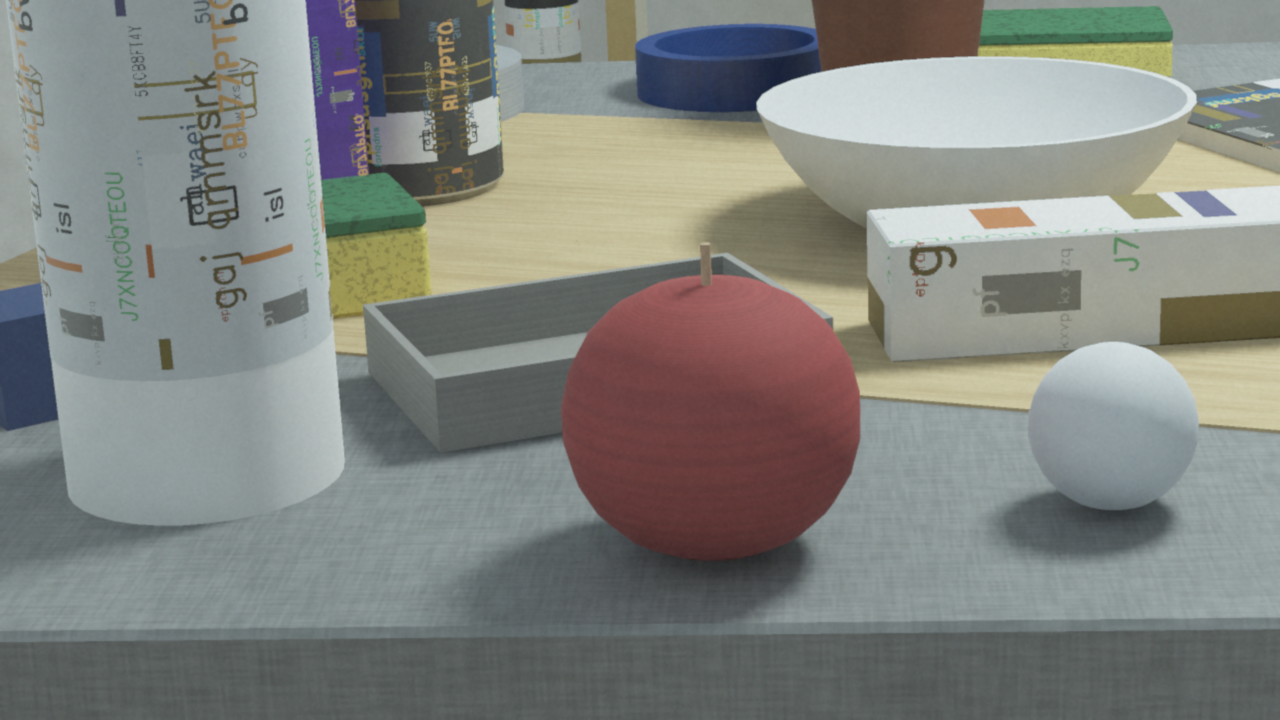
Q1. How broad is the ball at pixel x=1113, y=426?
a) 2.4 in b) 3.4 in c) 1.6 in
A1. c

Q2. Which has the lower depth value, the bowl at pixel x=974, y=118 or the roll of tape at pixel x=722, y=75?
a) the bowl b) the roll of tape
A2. a

